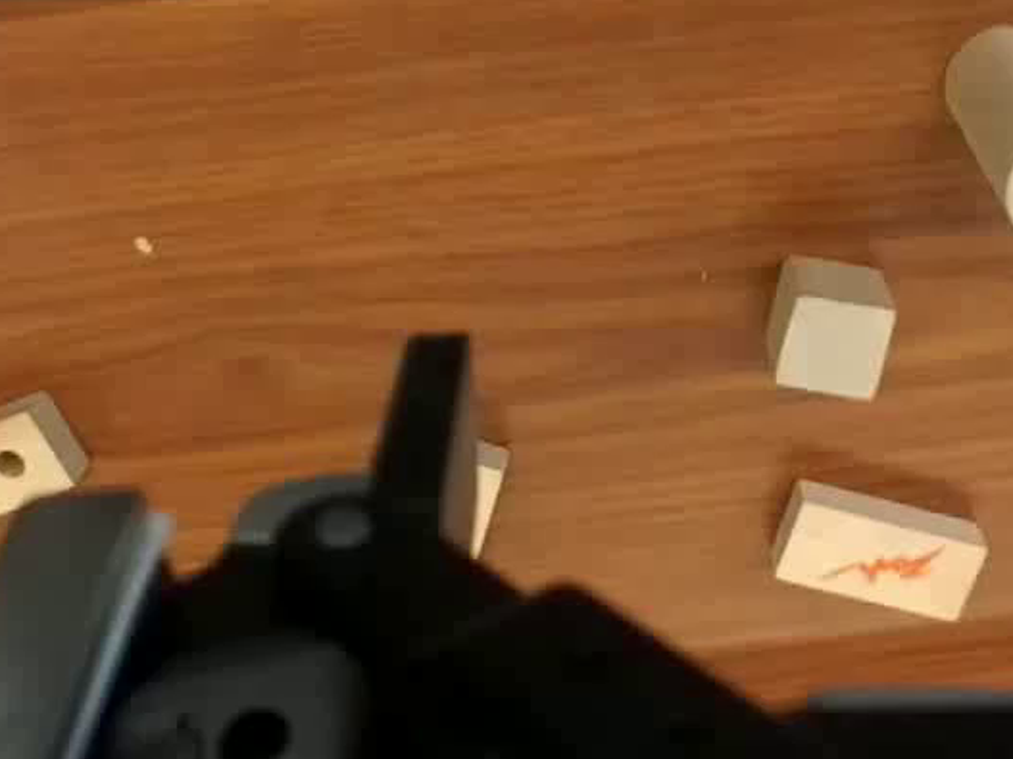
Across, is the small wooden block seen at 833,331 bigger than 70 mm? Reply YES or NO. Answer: NO
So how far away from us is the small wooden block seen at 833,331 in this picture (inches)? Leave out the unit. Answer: 15.8
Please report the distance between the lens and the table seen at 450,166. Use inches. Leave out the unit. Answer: 16.1
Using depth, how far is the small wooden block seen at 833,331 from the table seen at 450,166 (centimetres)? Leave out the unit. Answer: 12.0
